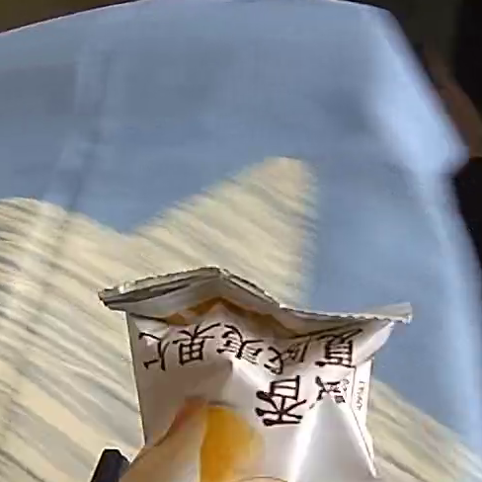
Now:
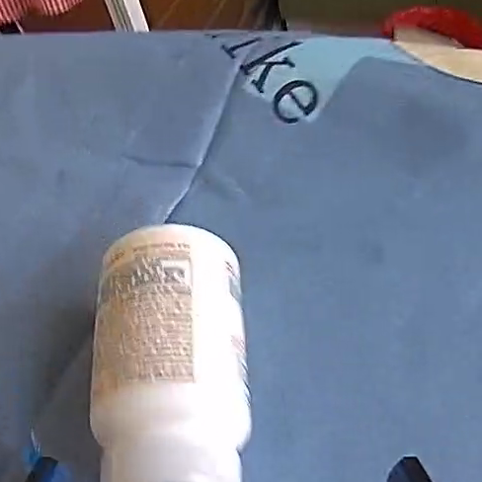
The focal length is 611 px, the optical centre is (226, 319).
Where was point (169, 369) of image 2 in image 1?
out of view
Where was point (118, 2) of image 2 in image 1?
out of view
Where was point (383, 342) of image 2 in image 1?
out of view
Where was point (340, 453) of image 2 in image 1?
out of view
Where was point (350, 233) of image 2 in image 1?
out of view
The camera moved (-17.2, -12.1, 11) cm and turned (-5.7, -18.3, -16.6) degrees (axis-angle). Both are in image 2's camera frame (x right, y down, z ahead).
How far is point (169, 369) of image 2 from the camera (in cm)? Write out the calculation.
In image 1: out of view, so can't triangulate
Estimated depth ~ 16.2 cm
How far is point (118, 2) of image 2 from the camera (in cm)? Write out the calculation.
In image 1: out of view, so can't triangulate
Estimated depth ~ 78.8 cm
